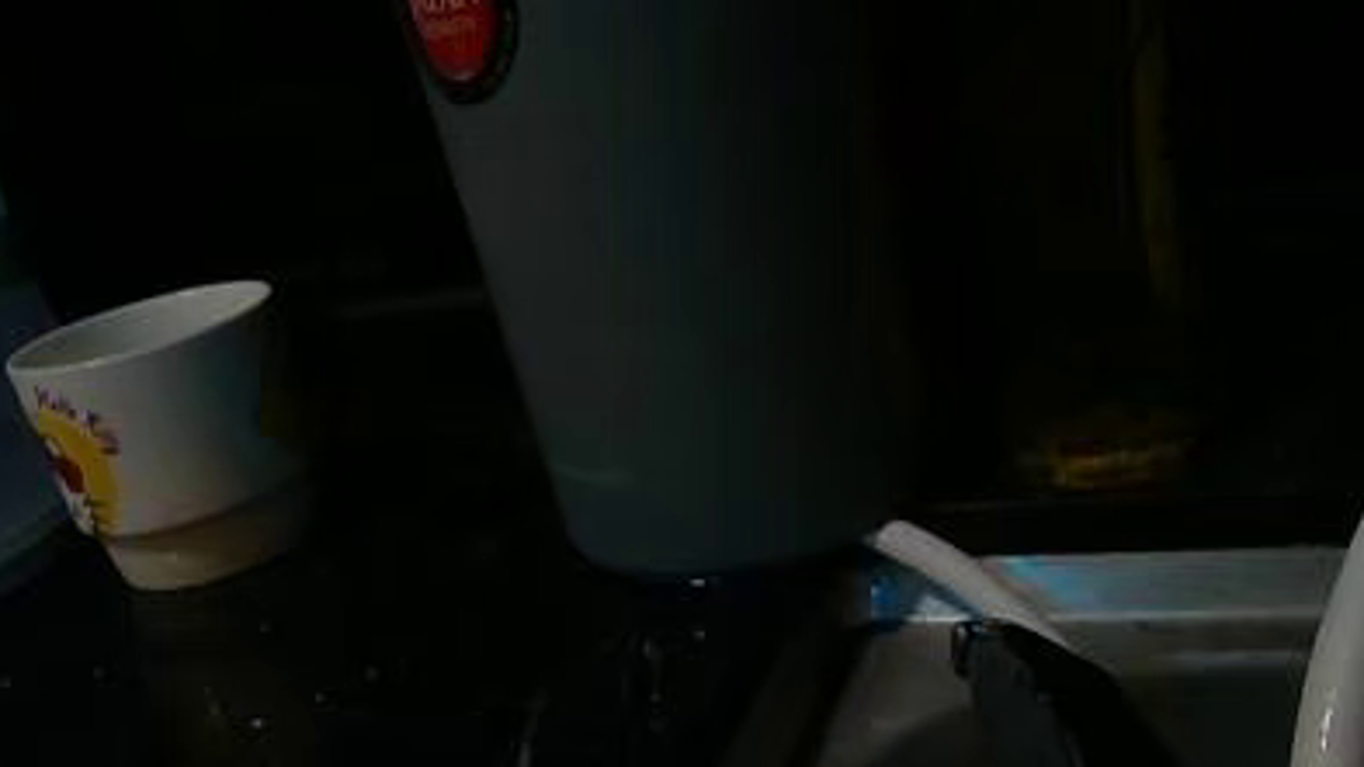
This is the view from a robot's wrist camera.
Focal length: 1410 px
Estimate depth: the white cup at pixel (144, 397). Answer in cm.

approx. 43.6 centimetres

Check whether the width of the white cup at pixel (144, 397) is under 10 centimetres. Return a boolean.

true

